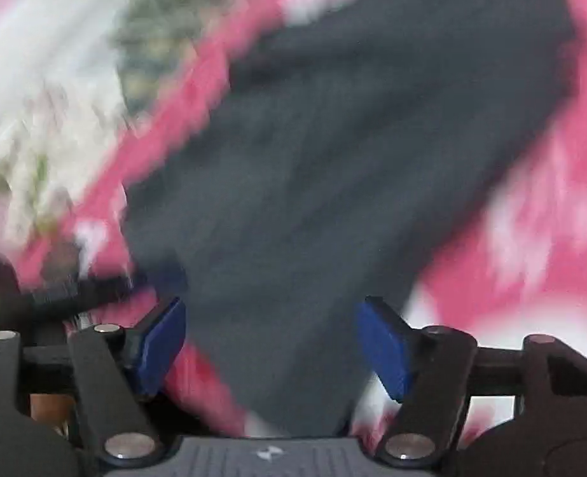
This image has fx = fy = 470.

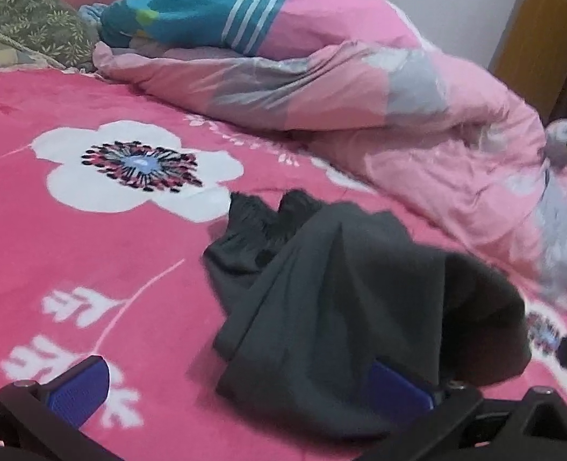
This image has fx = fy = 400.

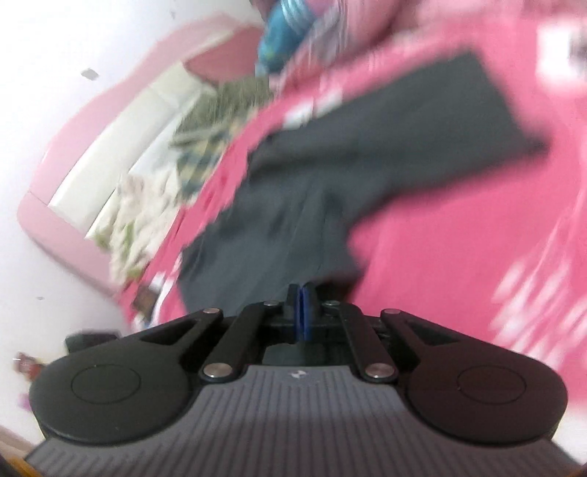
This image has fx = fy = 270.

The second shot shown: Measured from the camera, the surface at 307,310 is two hundred fourteen millimetres away.
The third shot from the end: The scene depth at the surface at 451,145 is two hundred seventy-nine millimetres.
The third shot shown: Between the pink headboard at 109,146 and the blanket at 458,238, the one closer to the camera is the blanket.
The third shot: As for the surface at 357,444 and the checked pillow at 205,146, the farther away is the checked pillow at 205,146.
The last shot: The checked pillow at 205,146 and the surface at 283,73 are three hundred sixty-six millimetres apart.
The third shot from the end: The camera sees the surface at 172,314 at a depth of one hundred ten millimetres.
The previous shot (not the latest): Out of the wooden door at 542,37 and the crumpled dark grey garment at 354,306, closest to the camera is the crumpled dark grey garment.
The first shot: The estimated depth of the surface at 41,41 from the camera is one thousand six millimetres.
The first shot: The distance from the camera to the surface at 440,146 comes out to two hundred eighty-four millimetres.
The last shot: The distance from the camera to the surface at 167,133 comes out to nine hundred ninety-one millimetres.
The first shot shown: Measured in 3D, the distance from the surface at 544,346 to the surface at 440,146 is two hundred nineteen millimetres.
